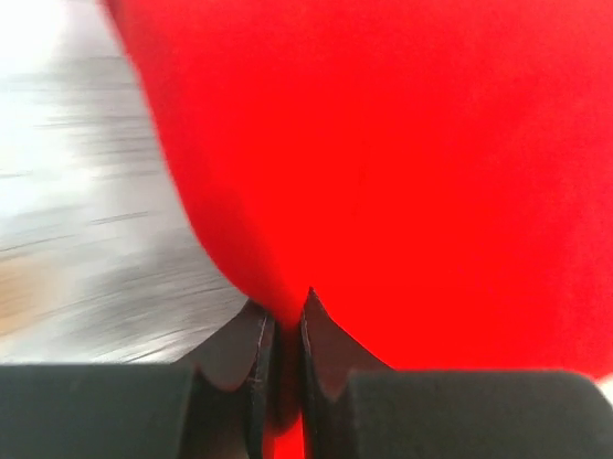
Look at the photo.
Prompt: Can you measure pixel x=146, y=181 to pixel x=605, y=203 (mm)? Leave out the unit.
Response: 205

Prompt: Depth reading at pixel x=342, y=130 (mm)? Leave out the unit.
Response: 143

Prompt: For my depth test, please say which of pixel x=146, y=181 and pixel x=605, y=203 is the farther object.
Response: pixel x=605, y=203

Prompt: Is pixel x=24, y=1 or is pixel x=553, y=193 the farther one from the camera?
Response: pixel x=553, y=193

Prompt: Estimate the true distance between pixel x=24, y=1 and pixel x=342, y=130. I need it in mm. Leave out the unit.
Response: 95

